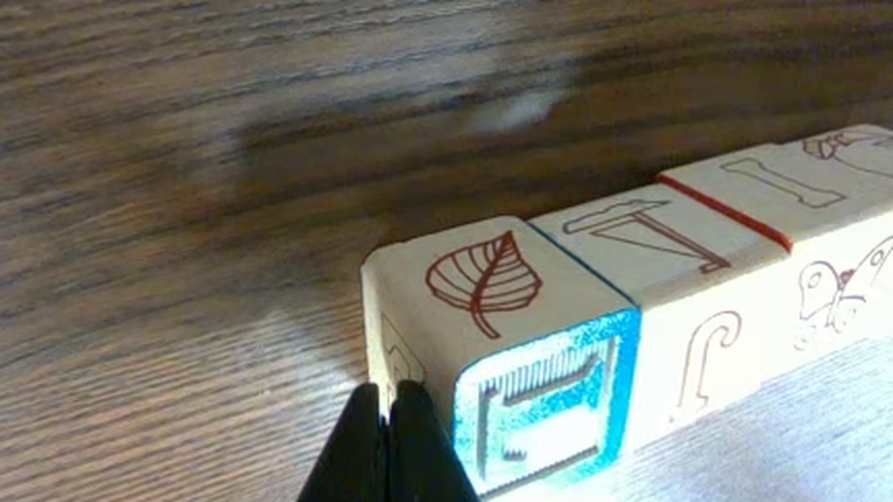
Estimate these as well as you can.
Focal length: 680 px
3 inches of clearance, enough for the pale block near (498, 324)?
yes
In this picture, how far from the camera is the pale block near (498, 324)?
3.5 inches
